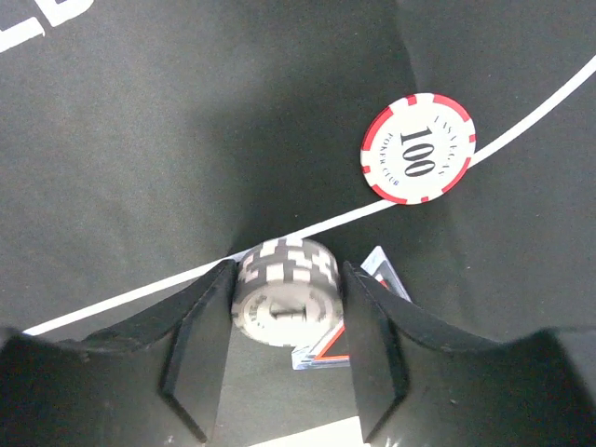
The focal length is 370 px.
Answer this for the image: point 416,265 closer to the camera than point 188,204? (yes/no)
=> no
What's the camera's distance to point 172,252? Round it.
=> 14 centimeters
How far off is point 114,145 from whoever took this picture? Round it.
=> 12 centimeters
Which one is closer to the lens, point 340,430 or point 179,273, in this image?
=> point 179,273
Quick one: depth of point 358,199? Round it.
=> 14 centimeters
